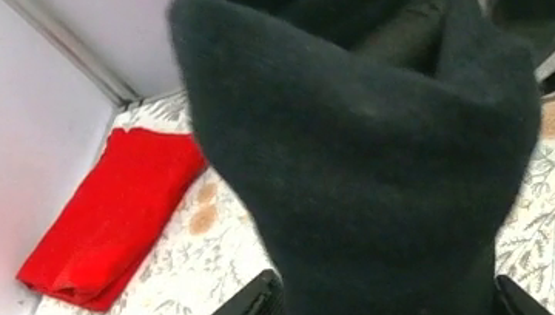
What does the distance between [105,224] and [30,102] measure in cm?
24.6

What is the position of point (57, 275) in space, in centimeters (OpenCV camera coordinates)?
(-25.3, 14.0, 82.8)

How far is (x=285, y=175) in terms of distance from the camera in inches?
3.31

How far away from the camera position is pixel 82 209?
881 mm

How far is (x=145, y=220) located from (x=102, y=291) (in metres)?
0.091

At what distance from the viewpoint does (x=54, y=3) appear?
1001mm

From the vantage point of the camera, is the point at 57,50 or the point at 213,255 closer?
the point at 213,255

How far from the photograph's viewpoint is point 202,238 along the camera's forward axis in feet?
2.473

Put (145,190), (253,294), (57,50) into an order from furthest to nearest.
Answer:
(57,50)
(145,190)
(253,294)

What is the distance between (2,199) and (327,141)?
34.71 inches

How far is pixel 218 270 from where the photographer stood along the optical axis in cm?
70.7

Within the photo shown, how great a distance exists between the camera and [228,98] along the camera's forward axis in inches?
3.29

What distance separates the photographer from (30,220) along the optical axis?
0.917 meters

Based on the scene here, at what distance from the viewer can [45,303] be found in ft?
2.778

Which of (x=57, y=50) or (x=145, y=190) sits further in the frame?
(x=57, y=50)

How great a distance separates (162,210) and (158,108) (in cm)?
24.1

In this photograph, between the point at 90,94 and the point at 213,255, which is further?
the point at 90,94

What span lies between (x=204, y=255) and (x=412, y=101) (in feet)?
2.199

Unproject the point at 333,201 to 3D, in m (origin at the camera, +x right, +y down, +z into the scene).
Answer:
(0.007, 0.006, 0.083)

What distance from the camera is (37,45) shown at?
3.303 feet

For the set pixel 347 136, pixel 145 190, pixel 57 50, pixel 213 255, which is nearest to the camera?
pixel 347 136

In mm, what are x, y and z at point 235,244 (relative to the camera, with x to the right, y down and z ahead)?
(-42, 93, 718)

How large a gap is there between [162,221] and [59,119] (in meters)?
0.293
